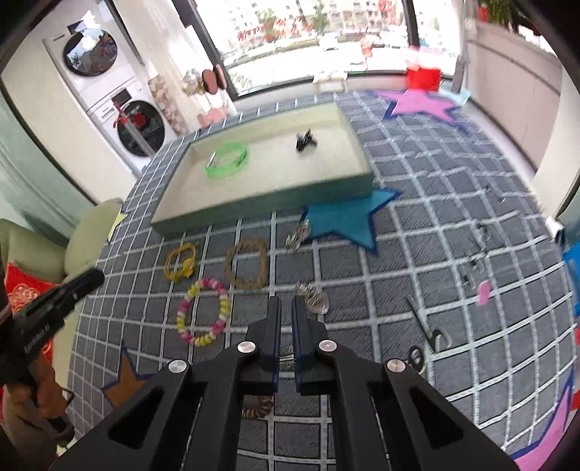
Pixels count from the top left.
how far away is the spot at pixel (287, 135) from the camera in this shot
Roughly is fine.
~34 centimeters
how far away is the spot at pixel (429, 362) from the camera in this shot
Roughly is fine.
~13 centimeters
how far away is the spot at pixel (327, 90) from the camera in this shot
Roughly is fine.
~150 centimeters
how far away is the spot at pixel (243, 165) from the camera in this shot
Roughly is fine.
~32 centimeters
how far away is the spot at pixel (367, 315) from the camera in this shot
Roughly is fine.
~17 centimeters
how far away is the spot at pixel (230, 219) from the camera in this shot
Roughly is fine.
~26 centimeters
